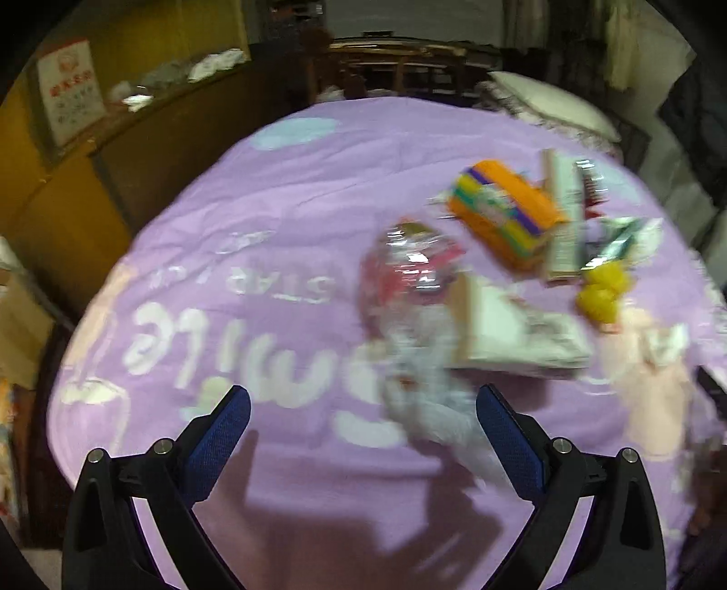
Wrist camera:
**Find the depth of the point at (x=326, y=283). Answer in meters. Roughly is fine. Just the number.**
0.21

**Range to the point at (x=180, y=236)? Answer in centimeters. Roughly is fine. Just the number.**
27

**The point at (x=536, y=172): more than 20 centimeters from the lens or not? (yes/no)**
Yes

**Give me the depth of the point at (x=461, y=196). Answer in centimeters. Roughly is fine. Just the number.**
23

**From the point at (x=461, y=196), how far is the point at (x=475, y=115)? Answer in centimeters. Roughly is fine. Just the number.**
41

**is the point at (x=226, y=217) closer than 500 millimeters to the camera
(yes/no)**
Yes

